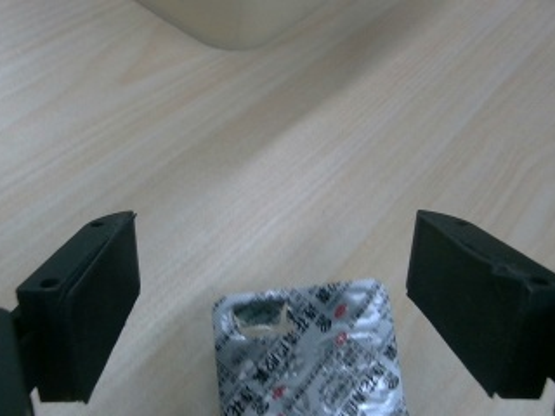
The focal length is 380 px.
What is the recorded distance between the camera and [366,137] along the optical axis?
0.601ft

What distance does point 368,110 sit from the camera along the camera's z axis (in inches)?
7.59

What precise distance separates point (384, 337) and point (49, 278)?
3.82 inches

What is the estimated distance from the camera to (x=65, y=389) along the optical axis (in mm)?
65

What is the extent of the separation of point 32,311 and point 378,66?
0.664 feet

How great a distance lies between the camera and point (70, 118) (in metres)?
0.164

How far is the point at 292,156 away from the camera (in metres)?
0.171

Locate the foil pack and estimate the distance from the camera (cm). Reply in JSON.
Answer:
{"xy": [307, 352], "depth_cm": 11.5}

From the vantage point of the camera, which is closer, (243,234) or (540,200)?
(243,234)

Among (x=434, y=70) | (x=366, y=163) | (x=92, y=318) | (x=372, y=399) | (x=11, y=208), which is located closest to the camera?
(x=92, y=318)

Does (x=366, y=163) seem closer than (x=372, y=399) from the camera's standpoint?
No

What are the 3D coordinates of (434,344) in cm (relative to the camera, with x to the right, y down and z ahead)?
(5.6, 4.9, 13.9)

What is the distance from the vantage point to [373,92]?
0.655 ft

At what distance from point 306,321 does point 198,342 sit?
0.125 ft

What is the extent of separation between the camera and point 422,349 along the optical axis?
0.449ft

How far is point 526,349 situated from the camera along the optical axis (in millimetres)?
69

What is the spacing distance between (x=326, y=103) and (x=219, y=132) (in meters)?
0.058

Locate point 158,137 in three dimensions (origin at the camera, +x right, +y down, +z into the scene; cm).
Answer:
(-5.4, -3.2, 16.6)
